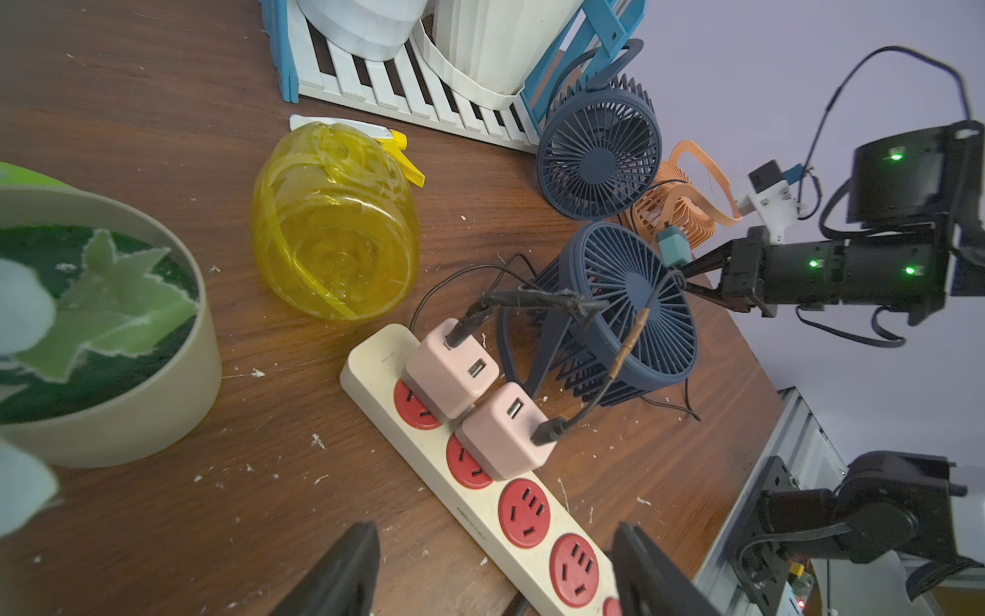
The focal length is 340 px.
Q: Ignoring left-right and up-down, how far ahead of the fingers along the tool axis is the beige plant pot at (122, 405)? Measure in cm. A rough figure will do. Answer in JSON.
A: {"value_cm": 3}
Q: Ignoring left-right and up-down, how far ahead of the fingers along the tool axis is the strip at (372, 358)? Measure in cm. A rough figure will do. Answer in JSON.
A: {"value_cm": 12}
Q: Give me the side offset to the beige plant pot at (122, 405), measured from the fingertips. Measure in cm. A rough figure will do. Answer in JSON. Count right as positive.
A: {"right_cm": -13}
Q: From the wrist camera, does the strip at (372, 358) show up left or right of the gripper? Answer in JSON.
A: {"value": "left"}
